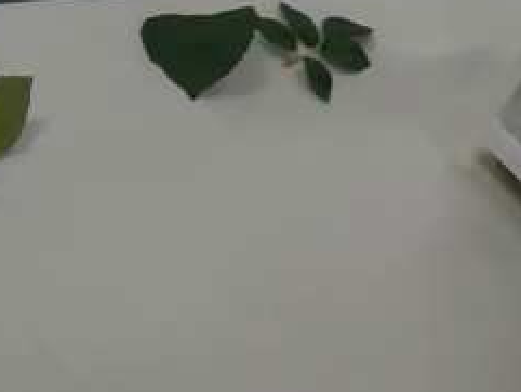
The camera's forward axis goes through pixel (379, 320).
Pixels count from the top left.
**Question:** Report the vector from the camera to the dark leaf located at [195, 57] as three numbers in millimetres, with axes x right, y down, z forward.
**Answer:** (-137, -196, 629)

